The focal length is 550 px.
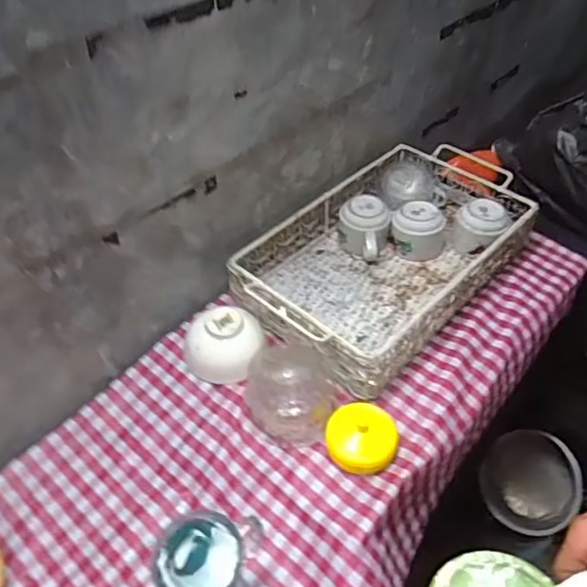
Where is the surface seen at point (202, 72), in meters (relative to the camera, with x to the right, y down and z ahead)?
(-0.097, -0.234, 0.585)

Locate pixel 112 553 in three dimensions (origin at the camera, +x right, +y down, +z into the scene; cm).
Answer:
(-19.1, 27.5, 58.7)

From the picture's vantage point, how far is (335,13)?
69.8 cm

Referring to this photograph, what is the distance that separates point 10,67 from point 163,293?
1.111 feet

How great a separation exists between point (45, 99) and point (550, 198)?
760 mm

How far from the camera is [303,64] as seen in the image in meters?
0.71

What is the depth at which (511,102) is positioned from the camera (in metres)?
1.25

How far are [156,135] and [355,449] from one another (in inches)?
15.95

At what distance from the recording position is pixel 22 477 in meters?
0.64

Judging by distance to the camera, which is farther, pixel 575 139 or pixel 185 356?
pixel 575 139

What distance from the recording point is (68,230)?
1.849ft

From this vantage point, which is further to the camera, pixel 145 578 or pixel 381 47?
pixel 381 47

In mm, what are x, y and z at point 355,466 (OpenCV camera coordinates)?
(70, 193, 621)

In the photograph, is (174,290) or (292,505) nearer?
(292,505)

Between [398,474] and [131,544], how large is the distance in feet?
0.98

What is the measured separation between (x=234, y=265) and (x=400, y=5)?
0.46 m

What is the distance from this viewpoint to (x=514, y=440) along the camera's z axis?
3.772 ft

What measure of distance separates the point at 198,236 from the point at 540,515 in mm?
939

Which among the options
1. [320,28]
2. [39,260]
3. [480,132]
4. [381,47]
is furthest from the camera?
[480,132]

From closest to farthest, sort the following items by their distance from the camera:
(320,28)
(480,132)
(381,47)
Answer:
(320,28)
(381,47)
(480,132)

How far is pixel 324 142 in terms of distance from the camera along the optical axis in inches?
31.92

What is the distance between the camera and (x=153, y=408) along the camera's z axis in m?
0.69

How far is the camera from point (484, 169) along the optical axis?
0.89 meters
